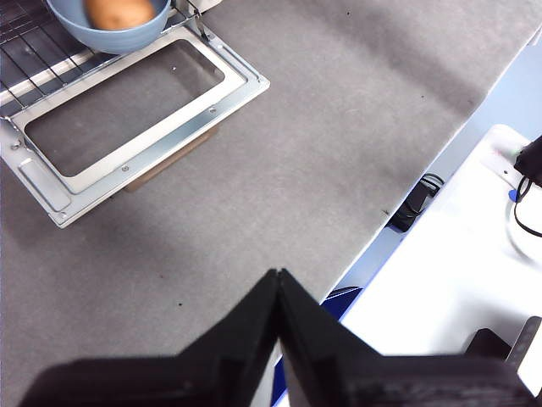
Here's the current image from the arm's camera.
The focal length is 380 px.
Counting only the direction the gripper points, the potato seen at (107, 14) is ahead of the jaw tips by 0.37 m.
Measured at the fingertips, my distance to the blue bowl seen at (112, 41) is 0.38 m.
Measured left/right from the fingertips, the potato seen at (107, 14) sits 0.19 m left.
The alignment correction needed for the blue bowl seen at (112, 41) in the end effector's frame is 0.17 m left and 0.09 m up.
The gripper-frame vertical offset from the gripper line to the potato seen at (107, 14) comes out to 0.12 m up.
